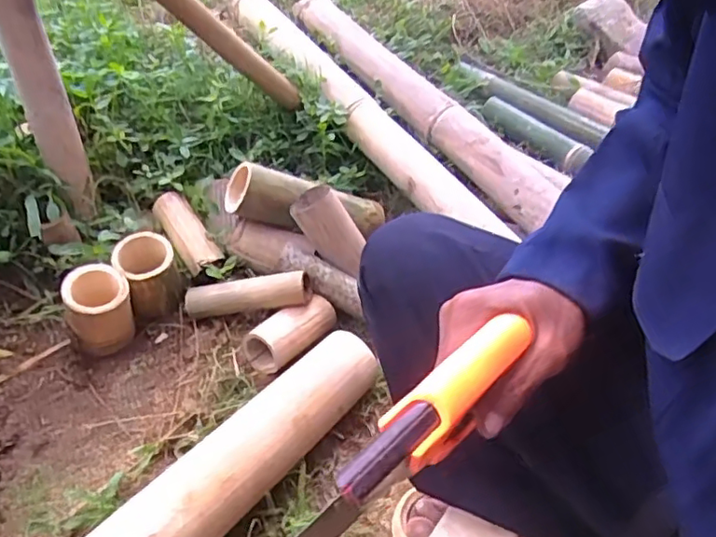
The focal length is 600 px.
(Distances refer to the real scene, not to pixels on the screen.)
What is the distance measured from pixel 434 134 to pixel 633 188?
2.095 feet

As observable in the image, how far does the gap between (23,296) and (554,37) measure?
1259 mm

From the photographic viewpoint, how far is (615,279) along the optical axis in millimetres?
384

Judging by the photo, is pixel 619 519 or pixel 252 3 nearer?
pixel 619 519

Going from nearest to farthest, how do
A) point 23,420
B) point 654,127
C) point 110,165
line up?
point 654,127
point 23,420
point 110,165

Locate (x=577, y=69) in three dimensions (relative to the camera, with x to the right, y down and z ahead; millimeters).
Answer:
(514, -466, 1393)

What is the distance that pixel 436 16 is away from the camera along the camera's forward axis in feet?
4.378

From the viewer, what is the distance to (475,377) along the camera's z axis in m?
0.340

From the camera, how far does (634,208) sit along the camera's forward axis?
1.298ft

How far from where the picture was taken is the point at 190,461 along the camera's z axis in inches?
24.66

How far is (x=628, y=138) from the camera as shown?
41.5 cm

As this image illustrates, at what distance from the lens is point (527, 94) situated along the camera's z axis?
1.257 m

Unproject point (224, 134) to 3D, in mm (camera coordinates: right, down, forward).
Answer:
(-221, -221, 985)

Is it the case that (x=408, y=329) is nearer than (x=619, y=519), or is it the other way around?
(x=619, y=519)

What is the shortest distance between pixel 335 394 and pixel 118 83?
0.593 metres

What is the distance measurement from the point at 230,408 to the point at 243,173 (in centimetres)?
32.9

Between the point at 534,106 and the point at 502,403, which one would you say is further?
the point at 534,106

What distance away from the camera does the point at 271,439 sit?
65.2 cm

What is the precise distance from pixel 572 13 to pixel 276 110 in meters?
0.871

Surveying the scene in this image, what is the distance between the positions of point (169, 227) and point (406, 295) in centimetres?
50.7

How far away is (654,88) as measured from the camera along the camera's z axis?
1.366 ft

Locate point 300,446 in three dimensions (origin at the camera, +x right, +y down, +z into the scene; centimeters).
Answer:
(-6.5, 20.2, 67.7)

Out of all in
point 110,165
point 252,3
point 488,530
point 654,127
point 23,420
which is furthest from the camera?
point 252,3
